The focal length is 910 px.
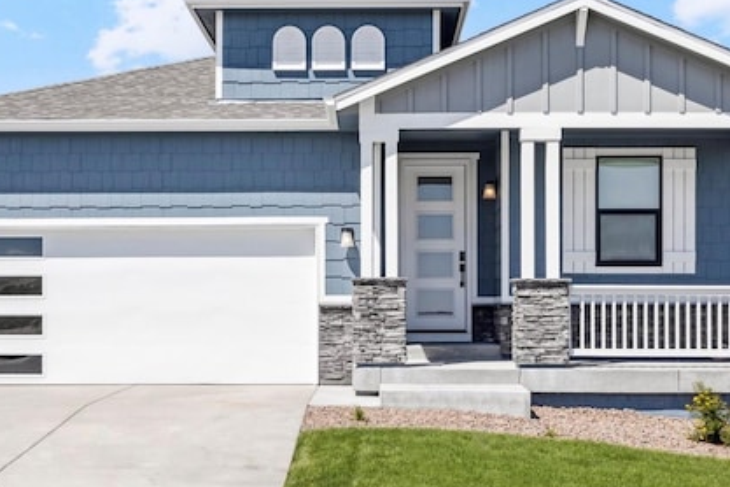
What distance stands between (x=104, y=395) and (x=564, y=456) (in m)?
6.05

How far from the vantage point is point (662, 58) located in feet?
36.5

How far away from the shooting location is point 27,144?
12674 mm

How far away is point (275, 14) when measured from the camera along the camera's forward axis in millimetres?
14042

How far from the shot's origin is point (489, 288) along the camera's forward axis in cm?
1352

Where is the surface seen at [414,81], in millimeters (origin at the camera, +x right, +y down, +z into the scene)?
(602, -1991, 11106)

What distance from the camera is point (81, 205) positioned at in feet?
41.6

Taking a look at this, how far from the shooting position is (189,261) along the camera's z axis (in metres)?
12.8

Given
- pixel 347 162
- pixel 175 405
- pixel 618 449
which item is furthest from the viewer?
pixel 347 162

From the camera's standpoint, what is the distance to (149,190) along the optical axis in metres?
12.7

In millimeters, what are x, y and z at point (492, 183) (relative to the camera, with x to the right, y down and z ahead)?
(1884, -895, 13434)

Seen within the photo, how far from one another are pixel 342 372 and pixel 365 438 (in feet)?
12.5

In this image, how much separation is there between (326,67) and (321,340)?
4351 mm

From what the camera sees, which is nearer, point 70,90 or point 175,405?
point 175,405

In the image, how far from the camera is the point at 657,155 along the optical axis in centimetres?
1279

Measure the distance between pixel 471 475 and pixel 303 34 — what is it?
27.8 ft

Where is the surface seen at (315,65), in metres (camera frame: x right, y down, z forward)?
(-0.77, -2.78, 14.06)

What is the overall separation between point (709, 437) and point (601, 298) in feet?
7.77

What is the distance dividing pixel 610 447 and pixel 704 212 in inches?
206

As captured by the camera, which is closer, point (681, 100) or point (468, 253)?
point (681, 100)

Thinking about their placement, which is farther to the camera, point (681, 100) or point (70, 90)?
point (70, 90)

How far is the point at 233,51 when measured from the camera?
552 inches

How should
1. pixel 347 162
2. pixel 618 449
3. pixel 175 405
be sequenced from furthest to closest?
pixel 347 162 > pixel 175 405 > pixel 618 449
